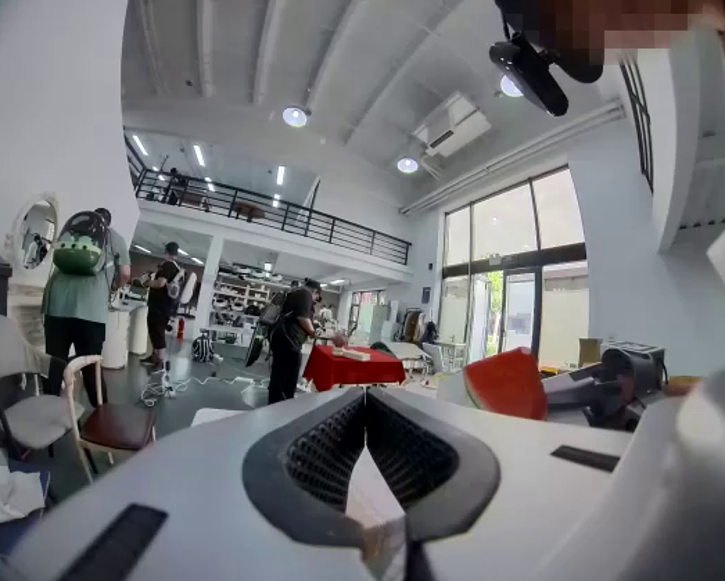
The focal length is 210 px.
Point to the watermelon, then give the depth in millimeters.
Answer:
[508, 382], 154 millimeters

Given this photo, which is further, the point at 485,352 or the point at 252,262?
the point at 252,262

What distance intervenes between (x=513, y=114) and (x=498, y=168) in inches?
50.79

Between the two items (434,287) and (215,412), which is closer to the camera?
(215,412)

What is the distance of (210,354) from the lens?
278.5 centimetres

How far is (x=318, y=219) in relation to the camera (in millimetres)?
5358

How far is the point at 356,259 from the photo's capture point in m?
5.453

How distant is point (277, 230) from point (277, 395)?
3.807 m

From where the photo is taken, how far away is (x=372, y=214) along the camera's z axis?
6.127m

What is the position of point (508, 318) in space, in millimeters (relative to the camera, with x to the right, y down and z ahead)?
(2941, 577, 3757)

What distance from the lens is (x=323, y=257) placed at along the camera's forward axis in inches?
200.32

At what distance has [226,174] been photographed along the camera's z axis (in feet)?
20.200

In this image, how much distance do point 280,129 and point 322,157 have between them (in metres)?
1.467

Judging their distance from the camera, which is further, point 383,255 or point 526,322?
point 383,255

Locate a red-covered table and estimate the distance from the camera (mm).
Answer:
[351,366], 1688 mm

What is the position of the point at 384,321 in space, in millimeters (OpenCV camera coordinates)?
(662, 916, 6216)

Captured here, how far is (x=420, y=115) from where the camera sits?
4101mm

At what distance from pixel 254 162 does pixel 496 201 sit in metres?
7.163

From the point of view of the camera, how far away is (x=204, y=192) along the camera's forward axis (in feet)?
14.002
